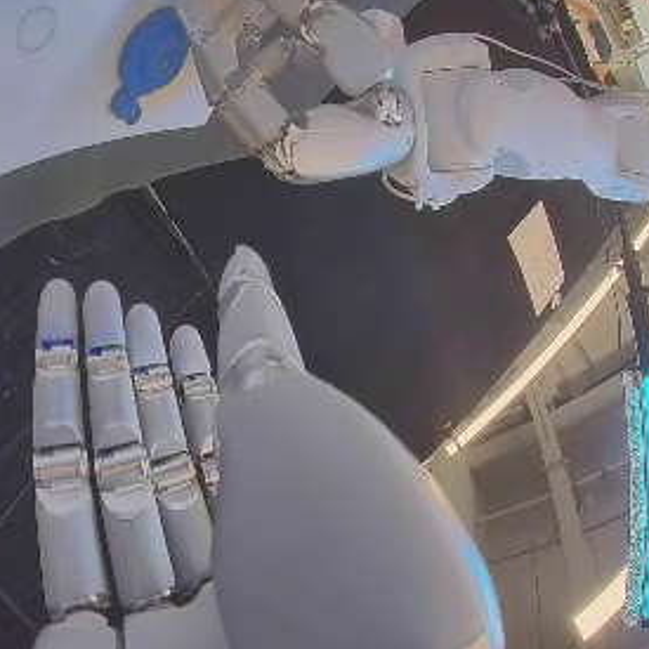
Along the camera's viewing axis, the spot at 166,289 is 878 millimeters out.
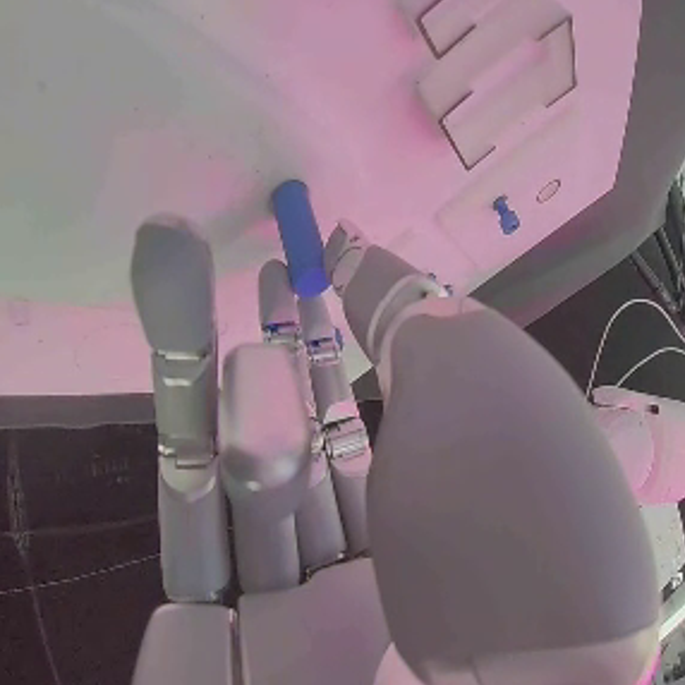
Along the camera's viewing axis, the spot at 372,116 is 128 millimeters out.
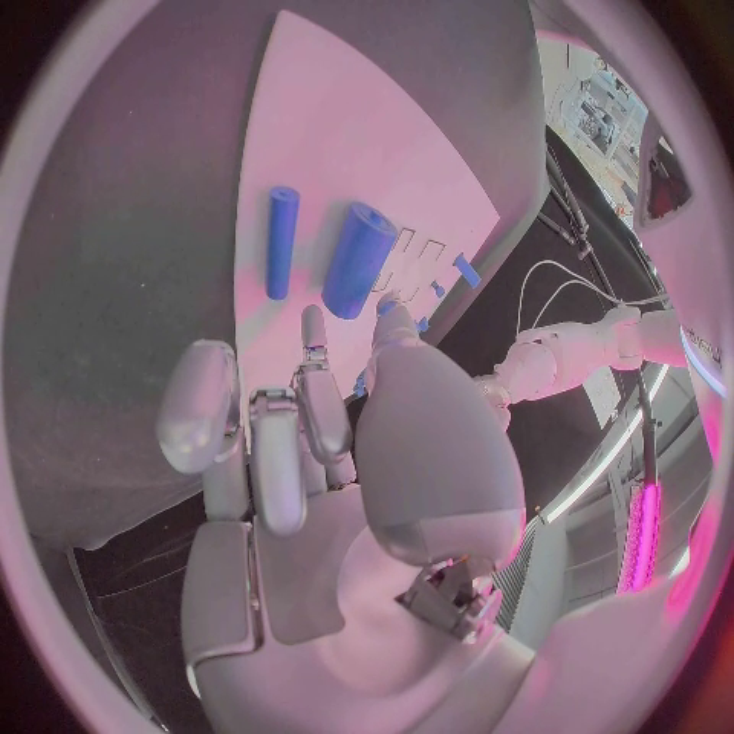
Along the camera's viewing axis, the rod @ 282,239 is 87 millimeters out.
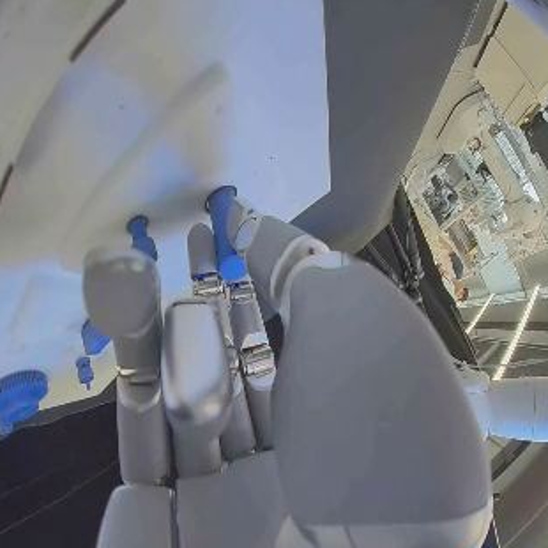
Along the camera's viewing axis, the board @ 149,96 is 76 millimeters out.
